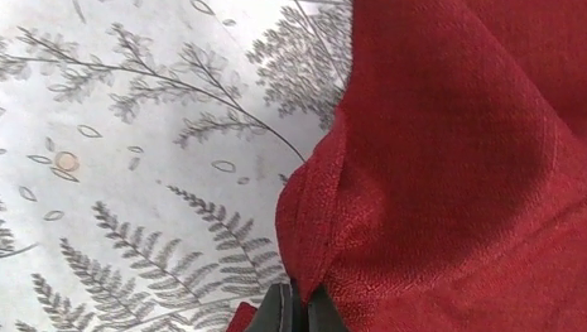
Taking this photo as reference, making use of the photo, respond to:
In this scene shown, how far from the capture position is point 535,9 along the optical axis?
0.700 ft

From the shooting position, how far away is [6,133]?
0.204 meters

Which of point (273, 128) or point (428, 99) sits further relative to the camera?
point (273, 128)

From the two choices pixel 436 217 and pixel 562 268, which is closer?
pixel 436 217

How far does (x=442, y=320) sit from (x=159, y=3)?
6.65 inches

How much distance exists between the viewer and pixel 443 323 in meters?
0.226

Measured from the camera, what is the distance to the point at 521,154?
0.578ft

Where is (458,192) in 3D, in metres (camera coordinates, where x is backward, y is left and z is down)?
(-0.183, -0.056, 0.009)

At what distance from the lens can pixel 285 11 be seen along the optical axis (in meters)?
0.211

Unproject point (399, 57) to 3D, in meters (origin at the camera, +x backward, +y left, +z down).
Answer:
(-0.195, -0.038, -0.038)

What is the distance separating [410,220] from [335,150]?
3.5 centimetres

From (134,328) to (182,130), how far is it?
8.2 centimetres

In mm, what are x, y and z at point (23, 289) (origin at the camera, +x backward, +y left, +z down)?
(-210, 105, 48)

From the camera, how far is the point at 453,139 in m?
0.185

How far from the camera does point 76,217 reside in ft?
0.686

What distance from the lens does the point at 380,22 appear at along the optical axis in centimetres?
19.9

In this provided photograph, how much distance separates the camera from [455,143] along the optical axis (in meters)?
0.185

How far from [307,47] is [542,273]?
0.139 meters

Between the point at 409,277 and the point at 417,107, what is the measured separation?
0.059m

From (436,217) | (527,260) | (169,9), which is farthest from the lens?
(527,260)

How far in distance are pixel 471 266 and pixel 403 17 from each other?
89 millimetres

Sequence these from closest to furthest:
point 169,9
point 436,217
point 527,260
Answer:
point 436,217
point 169,9
point 527,260

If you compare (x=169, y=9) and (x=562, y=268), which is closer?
(x=169, y=9)
